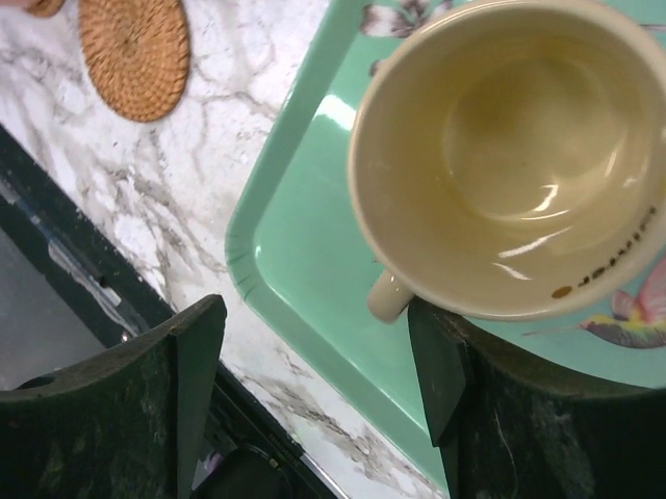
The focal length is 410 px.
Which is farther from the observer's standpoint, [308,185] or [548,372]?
[308,185]

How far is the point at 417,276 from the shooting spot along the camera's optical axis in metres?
0.12

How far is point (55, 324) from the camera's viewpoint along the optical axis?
1.527ft

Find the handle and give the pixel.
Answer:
(387, 296)

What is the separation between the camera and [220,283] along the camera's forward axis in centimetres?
31.4

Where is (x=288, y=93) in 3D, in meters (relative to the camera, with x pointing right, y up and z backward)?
(-0.024, 0.083, -0.213)

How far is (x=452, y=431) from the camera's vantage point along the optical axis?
0.10 m

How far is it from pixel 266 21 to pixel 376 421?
0.25m

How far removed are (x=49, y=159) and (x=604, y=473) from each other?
455mm

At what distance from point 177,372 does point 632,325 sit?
191mm

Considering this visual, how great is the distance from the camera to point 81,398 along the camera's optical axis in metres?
0.06

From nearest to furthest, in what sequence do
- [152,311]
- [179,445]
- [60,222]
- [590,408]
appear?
[590,408], [179,445], [152,311], [60,222]

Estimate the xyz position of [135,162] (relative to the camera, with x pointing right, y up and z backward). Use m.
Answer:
(-0.156, 0.069, -0.318)

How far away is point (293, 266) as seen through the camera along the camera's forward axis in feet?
0.89

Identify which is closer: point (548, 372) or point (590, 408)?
point (590, 408)

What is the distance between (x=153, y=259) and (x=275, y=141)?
18.0 centimetres

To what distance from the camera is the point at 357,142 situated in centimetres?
11.4

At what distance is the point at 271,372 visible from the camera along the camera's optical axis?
1.042ft
